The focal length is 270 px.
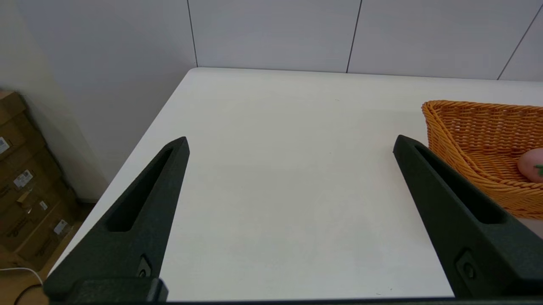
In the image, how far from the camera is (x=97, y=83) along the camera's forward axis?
29.49 inches

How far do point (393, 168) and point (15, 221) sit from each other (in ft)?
3.716

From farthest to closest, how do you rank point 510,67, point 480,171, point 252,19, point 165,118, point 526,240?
point 510,67, point 252,19, point 165,118, point 480,171, point 526,240

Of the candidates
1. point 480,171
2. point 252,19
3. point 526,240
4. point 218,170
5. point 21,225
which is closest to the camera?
point 526,240

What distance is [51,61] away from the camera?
715mm

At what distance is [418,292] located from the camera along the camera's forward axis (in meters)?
0.293

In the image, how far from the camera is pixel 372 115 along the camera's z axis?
0.561m

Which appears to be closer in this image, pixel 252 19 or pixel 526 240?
pixel 526 240

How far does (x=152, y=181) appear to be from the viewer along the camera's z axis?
9.3 centimetres

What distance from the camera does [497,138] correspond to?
0.447m

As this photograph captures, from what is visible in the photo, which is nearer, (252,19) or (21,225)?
(252,19)

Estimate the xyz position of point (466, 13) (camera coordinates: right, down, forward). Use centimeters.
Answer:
(43.3, -32.5, 61.6)

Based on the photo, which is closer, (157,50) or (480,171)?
(480,171)

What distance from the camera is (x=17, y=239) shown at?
35.03 inches

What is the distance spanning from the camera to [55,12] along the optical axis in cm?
63.1

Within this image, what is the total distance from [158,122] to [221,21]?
29.5 cm

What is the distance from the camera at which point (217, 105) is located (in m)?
0.559

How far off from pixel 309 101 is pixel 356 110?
102 mm

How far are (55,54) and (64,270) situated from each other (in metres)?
0.872

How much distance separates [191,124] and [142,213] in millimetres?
451

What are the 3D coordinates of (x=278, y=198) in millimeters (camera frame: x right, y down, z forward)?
(5, 59, 382)

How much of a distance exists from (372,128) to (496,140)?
0.197 metres

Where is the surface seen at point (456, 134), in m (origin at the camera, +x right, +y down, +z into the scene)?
(0.301, -0.037, 0.451)
